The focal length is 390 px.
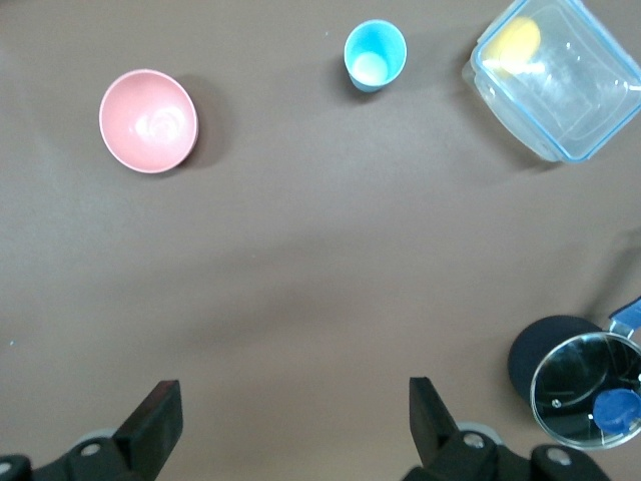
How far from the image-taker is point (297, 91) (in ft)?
1.839

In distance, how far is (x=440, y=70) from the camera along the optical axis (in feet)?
1.799

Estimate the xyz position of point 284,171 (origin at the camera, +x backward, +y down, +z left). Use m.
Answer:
(-0.579, -0.105, 0.057)

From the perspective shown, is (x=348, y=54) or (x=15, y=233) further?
(x=15, y=233)

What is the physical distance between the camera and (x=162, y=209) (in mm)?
596

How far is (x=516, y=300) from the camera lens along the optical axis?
595 mm

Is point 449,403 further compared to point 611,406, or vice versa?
point 449,403

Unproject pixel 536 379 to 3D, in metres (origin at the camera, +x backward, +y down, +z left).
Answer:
(-0.528, 0.189, -0.293)

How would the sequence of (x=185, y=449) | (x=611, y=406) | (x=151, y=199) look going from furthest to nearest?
(x=185, y=449) > (x=151, y=199) > (x=611, y=406)

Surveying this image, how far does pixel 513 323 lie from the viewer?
601 mm

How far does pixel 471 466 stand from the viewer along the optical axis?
0.306ft

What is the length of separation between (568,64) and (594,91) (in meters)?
0.049

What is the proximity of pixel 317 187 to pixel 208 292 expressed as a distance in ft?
0.781

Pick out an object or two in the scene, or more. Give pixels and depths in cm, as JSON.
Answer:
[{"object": "blue knob", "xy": [613, 409], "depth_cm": 48.7}]

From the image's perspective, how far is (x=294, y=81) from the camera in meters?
0.559

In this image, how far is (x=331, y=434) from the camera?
2.109 feet

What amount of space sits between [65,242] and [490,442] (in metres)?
0.681

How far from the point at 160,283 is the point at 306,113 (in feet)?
1.141
